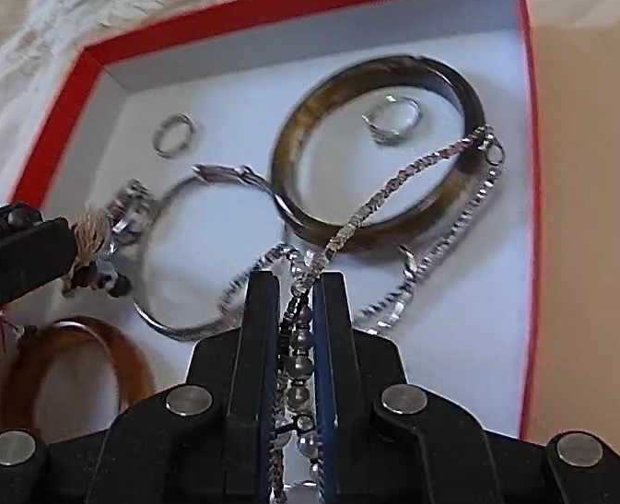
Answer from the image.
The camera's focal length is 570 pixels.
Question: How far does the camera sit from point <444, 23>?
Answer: About 190mm

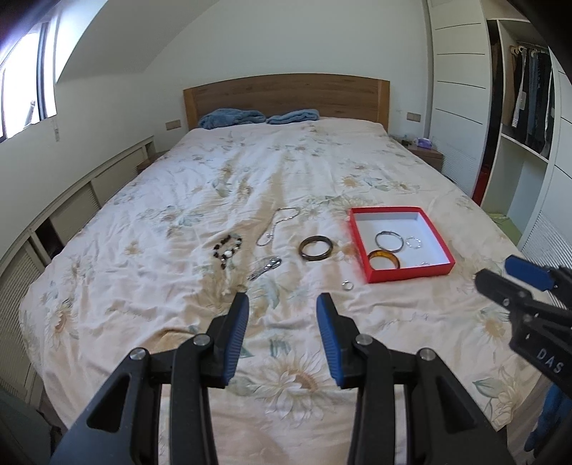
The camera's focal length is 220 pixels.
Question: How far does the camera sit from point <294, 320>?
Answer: About 328mm

